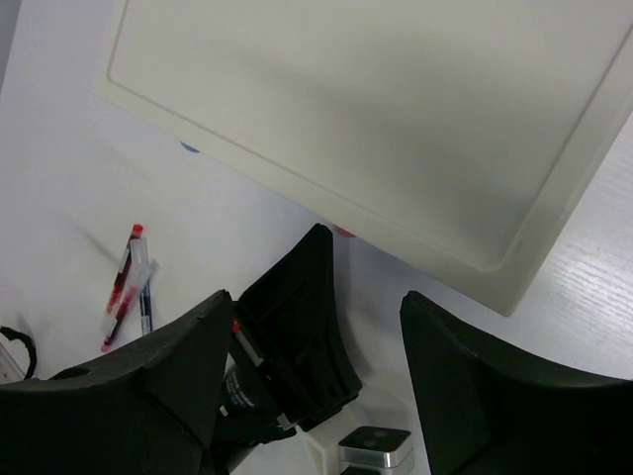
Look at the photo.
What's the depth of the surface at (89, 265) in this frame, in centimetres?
47.5

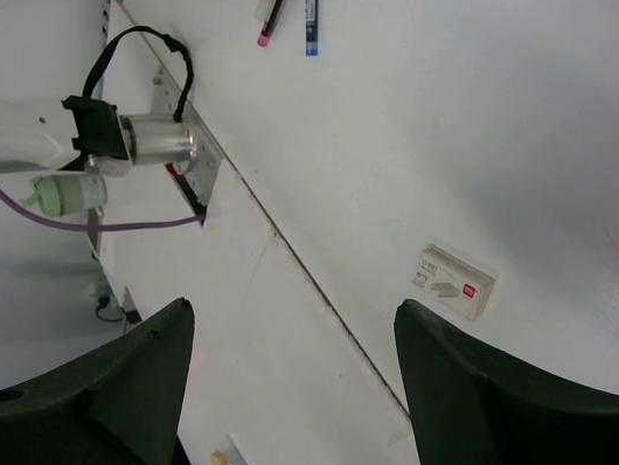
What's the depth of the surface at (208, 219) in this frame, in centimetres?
62.4

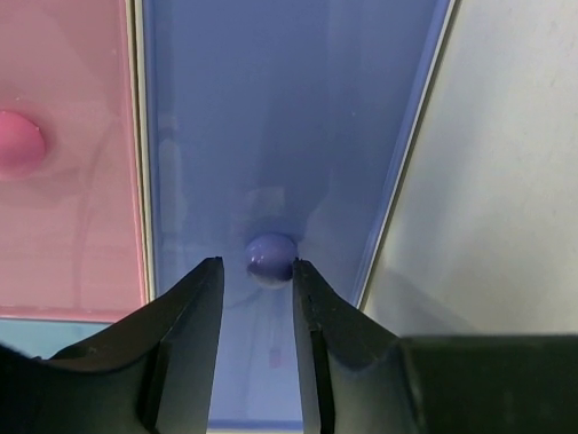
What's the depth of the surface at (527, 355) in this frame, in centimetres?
3.4

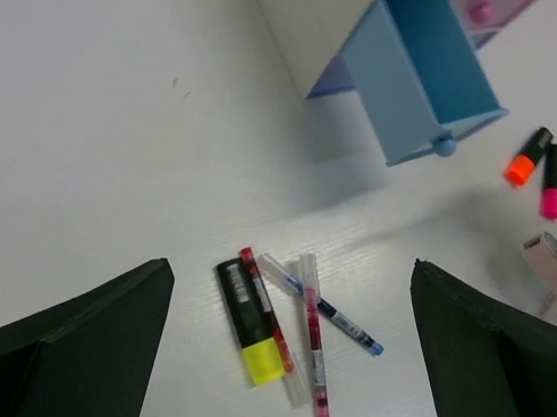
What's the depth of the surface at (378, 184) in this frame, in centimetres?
46.3

